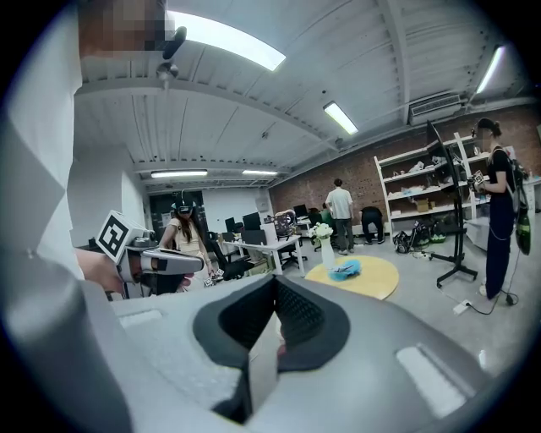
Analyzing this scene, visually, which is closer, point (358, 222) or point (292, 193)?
point (358, 222)

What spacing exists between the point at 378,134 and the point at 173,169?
524.9cm

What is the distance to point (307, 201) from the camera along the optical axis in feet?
15.25

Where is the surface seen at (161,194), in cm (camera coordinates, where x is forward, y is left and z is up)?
(350.8, 383.1, 57.6)

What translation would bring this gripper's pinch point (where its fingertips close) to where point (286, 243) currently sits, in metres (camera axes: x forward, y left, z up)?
(1.774, -0.207, -0.435)

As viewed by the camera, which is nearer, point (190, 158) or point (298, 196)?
point (190, 158)

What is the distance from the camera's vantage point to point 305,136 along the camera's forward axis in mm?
2812

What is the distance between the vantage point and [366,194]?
313.3cm

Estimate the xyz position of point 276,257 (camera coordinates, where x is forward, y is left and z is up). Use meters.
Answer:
(1.772, -0.045, -0.675)

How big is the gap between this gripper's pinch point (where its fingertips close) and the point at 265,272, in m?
2.70

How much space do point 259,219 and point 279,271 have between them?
87.5 cm

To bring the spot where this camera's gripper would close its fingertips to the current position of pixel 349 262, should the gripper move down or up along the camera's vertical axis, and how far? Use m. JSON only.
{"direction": "down", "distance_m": 0.301}

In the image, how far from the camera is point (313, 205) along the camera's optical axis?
4.49 meters

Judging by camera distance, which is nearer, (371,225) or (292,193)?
(371,225)

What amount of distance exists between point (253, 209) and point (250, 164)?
225.5cm

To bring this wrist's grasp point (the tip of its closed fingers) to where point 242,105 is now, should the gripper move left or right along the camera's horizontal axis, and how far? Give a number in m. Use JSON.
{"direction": "left", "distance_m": 0.419}

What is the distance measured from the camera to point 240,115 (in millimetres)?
1782

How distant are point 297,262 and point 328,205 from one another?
1.43 meters

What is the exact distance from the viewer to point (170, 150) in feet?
6.60

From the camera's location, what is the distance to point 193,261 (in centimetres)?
19.0

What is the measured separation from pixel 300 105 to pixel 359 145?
2.35m

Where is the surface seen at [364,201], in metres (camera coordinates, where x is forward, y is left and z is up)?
(3.187, -2.606, 0.263)

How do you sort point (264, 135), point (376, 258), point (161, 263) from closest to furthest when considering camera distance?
point (161, 263) < point (376, 258) < point (264, 135)

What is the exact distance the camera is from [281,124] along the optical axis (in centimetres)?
224.2

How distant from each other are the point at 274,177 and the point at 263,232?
368.3 centimetres

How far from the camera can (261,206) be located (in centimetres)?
536.3

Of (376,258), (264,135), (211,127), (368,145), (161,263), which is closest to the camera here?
(161,263)
